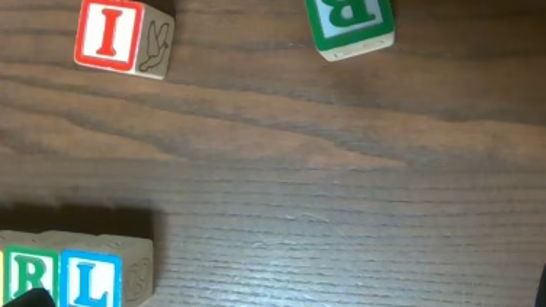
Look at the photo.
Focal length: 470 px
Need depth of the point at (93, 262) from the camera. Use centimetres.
Maybe 20.8 centimetres.
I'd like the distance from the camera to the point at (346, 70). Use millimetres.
Roughly 207 millimetres.
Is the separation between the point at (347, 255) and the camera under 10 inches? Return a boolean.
True
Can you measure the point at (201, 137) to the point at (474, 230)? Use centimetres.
Roughly 12.9 centimetres.
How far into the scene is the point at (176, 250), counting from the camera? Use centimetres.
23.1 centimetres, roughly.
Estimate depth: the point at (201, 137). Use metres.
Around 0.225 metres.
